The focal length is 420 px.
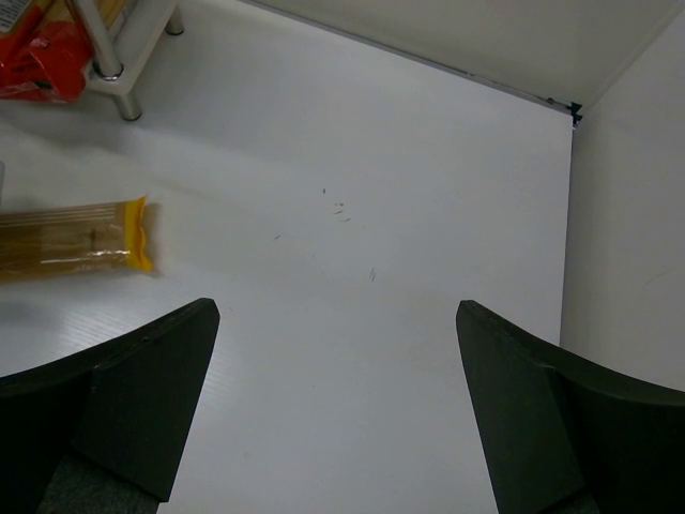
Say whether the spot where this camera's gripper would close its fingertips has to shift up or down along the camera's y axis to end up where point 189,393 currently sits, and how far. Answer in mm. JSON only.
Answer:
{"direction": "down", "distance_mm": 24}

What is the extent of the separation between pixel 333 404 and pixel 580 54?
1.939ft

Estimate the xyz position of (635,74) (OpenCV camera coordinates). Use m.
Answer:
(0.391, -0.248, 0.573)

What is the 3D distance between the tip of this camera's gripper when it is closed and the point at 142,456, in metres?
0.072

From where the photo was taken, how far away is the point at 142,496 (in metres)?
0.101

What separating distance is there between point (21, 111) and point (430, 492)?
63.0 cm

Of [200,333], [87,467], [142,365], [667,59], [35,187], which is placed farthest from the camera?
[667,59]

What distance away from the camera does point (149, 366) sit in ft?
0.343

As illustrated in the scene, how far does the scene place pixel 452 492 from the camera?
0.411m

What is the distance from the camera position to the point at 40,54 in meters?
0.399

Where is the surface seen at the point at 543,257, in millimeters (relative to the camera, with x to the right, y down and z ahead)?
(248, 4, 543)

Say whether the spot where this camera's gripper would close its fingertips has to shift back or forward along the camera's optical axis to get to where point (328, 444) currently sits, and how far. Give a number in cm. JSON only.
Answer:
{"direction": "forward", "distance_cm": 26.1}

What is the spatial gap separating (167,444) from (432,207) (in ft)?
1.551

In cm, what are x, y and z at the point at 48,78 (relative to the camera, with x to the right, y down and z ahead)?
(-29.5, -17.1, 40.4)

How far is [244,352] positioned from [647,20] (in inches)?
25.42

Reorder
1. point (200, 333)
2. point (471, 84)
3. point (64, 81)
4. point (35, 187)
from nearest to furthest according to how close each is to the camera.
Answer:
1. point (200, 333)
2. point (64, 81)
3. point (35, 187)
4. point (471, 84)

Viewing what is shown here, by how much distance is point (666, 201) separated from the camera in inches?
17.42

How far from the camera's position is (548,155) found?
0.619 metres

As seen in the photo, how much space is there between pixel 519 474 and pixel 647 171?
0.524 m

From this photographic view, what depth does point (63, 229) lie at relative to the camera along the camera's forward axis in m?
0.440

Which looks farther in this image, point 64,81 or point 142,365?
point 64,81

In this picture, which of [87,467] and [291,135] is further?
[291,135]

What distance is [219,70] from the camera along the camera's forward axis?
580 millimetres

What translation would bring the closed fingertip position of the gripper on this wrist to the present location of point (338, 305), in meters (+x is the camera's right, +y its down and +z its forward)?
(-0.009, 0.038, 0.321)

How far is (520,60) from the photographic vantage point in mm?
638

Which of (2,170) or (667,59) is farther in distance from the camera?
(667,59)

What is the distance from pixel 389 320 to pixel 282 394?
0.140m
